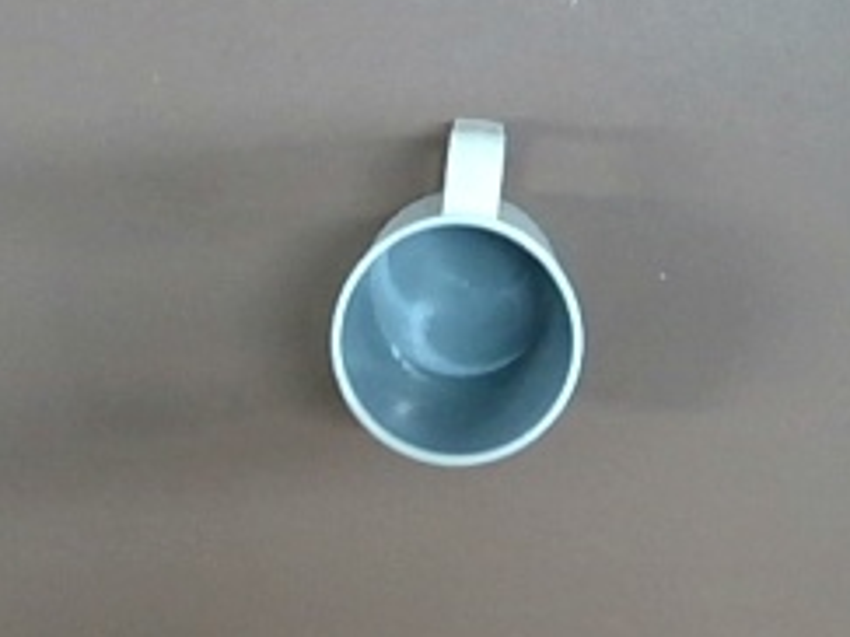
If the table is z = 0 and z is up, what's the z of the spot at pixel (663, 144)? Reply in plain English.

Its height is 0.0cm.

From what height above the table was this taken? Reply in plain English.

It's 52.6cm up.

